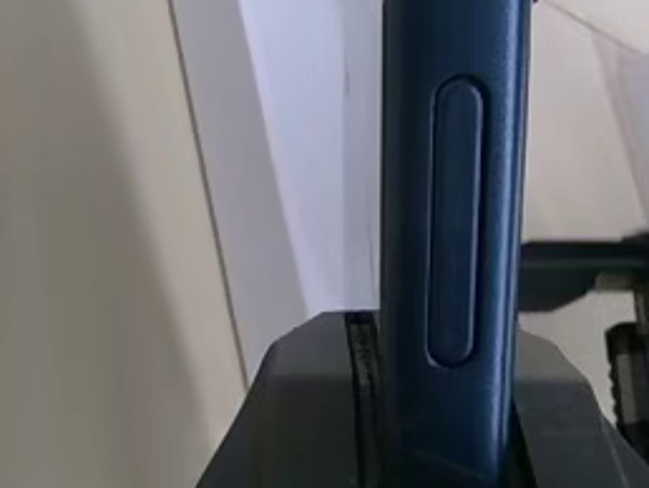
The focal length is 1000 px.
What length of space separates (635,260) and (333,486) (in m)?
0.21

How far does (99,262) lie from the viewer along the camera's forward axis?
0.19 m

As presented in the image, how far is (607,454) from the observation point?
0.241ft

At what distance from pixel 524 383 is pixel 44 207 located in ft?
0.42

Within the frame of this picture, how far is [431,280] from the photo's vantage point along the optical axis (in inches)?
2.67

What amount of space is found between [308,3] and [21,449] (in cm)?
16.0

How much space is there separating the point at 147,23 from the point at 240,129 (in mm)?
32

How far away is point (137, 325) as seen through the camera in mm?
196

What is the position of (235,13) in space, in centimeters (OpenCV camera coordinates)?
(-2.2, -5.6, 24.2)

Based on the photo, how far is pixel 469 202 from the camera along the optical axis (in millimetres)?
68

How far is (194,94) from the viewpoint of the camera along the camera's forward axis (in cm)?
23.2

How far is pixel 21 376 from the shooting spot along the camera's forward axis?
17.1 centimetres

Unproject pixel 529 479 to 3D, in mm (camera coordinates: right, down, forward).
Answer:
(15, 17, 71)

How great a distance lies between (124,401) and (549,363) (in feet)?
0.39

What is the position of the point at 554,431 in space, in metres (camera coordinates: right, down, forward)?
(0.017, 0.014, 0.075)

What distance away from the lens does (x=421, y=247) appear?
6.8 centimetres

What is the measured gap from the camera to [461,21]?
0.221 ft

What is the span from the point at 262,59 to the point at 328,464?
0.20 meters
